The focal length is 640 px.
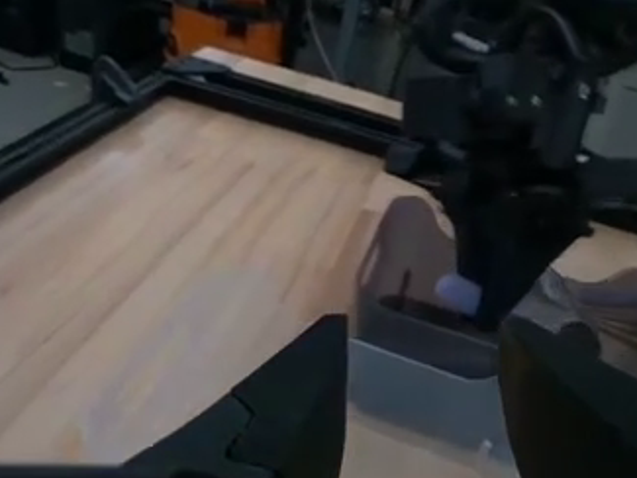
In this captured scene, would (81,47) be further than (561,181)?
Yes

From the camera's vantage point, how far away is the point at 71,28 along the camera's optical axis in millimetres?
2751

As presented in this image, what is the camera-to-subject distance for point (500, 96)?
11.31 inches

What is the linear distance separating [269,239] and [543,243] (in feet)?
0.780

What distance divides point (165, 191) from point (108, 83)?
6.65 inches

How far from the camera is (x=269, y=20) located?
102.01 inches

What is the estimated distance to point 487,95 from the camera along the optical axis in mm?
284

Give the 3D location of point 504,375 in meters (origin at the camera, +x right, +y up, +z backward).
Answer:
(0.030, -0.022, -0.099)

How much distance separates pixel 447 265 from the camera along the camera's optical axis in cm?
45.5

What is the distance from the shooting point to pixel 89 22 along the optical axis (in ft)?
8.850

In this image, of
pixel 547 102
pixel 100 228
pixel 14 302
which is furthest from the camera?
pixel 100 228

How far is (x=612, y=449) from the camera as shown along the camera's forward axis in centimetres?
6.4

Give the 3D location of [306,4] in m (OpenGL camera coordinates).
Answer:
(-0.047, 1.070, -2.917)

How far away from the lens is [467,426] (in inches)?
13.52

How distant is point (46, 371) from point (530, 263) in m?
0.267

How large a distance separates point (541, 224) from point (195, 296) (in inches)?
9.10

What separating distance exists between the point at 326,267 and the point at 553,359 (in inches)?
15.98

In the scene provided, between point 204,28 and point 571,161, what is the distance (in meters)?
2.473

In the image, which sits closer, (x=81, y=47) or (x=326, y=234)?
(x=326, y=234)

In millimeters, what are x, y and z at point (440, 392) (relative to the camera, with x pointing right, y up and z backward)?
(66, -83, -337)

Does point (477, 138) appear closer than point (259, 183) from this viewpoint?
Yes

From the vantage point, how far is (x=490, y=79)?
0.284m

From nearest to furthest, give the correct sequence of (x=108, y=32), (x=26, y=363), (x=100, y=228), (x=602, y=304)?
1. (x=26, y=363)
2. (x=602, y=304)
3. (x=100, y=228)
4. (x=108, y=32)
